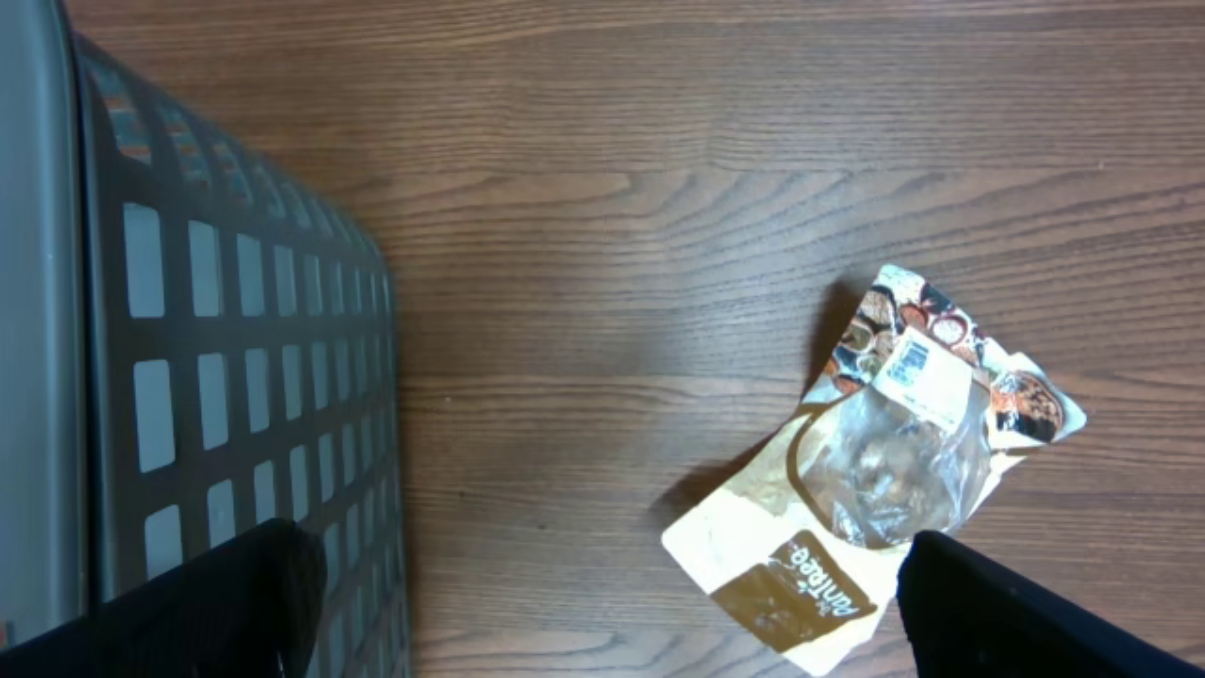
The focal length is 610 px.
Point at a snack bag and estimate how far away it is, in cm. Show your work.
Location: (927, 411)
Edge pixels: (748, 630), (990, 338)
Span in the image = sqrt((990 - 748)^2 + (630 - 338)^2) = 379 px
Real span: about 21.0 cm
Distance from the camera = focal length * real span / span in the image = 610 * 21.0 / 379 = 33.8 cm
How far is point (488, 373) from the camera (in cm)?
37.9
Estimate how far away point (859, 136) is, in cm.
36.3
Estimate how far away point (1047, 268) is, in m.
0.361
